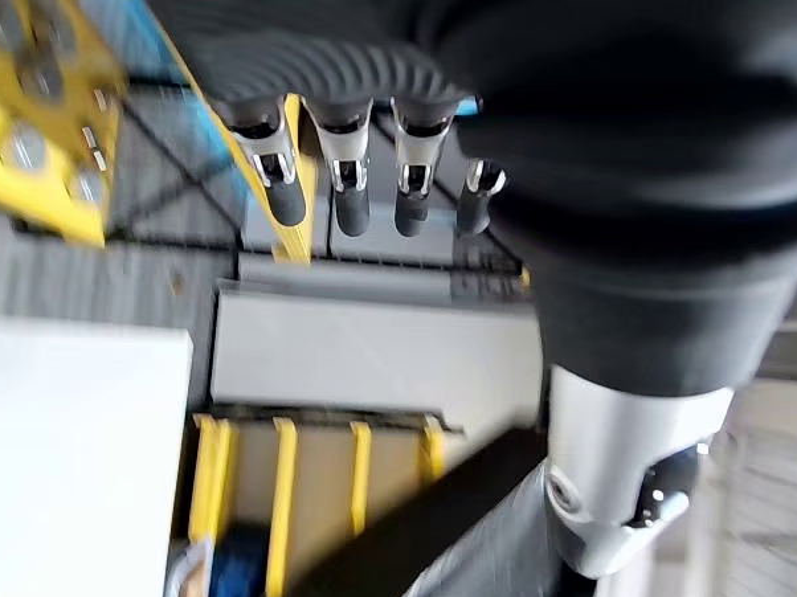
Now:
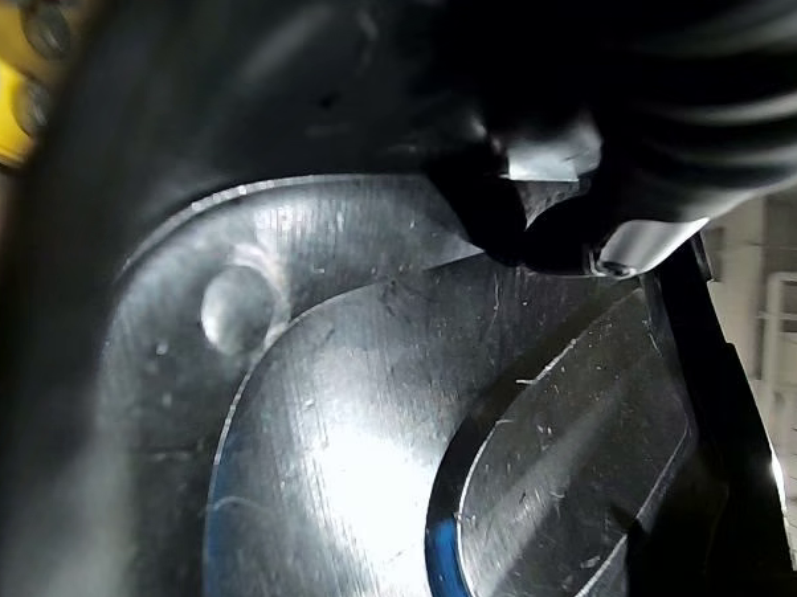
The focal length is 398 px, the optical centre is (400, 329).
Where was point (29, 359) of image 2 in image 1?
moved
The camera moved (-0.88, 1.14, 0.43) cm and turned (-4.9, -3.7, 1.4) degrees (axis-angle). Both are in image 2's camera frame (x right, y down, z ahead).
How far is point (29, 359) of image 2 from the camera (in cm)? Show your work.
In image 1: it moved, so can't triangulate
Depth by eye ≈ 7.3 cm
